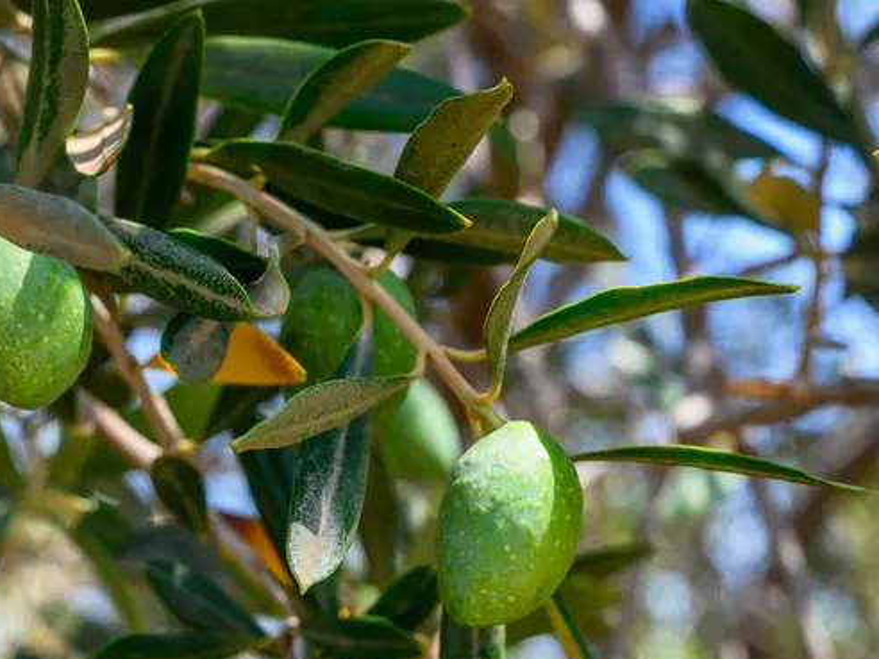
Set the gripper width for the olive with white speckles @ (506,525): how wide is it in inches? Reply in plain English. -> The olive with white speckles @ (506,525): about 0.6 in.
real length of the olive with white speckles @ (506,525) in inches? Reply in plain English. -> 0.9 in end to end.
What is the distance between the olive with white speckles @ (506,525) and the dark green leaf @ (711,461), measured point to point in inches? Reply in plain English. -> approx 1.1 in
